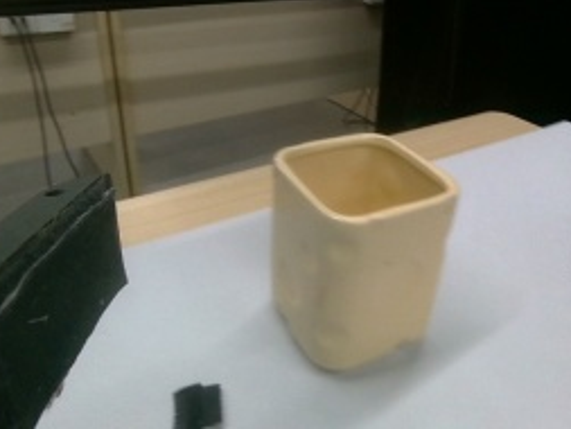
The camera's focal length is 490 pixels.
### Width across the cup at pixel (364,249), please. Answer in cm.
9.5 cm

